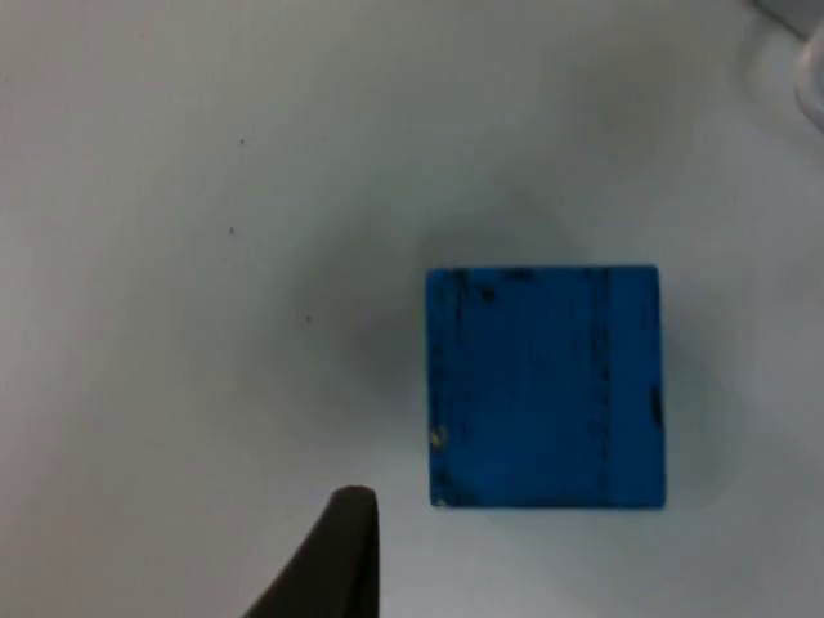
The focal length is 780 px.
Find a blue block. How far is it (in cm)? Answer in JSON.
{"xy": [545, 354], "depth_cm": 17.1}
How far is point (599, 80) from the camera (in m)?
0.219
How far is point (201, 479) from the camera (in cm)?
22.1
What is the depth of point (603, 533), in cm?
21.9
